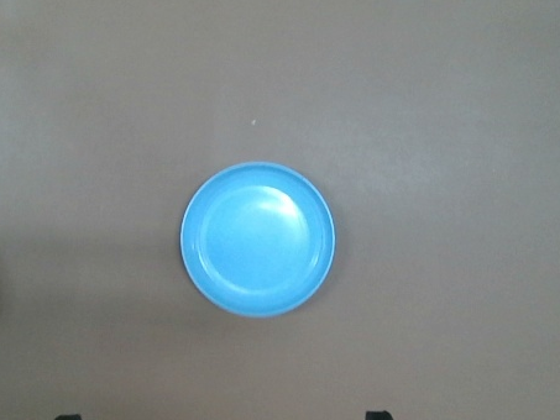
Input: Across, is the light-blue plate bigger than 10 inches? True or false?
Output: false
